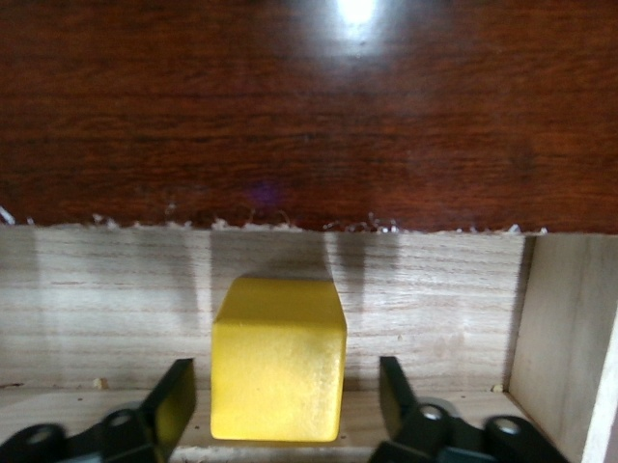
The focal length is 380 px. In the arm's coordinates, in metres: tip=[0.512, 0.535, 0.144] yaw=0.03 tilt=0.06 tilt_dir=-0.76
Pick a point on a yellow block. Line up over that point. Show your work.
Yellow block: pixel (277, 328)
Where the gripper would land: (286, 368)
Offset right in the image ≈ -0.002 m
Offset up in the image ≈ 0.029 m
Image right, in the arm's axes = (cos(yaw), sin(yaw)) = (cos(0.03), sin(0.03)) = (1.000, 0.030)
Image up, in the arm's axes = (-sin(yaw), cos(yaw)) = (-0.030, 1.000)
Move = offset right · image right + offset up · image up = -0.002 · (1.000, 0.030) + 0.029 · (-0.030, 1.000) = (-0.003, 0.029) m
Target = tip + move = (0.512, 0.535) + (-0.003, 0.029) = (0.509, 0.564) m
Length of the move = √((-0.003)² + 0.029²) = 0.029 m
Lined up to begin with (within 0.02 m)? 0.029 ≥ 0.02, so no
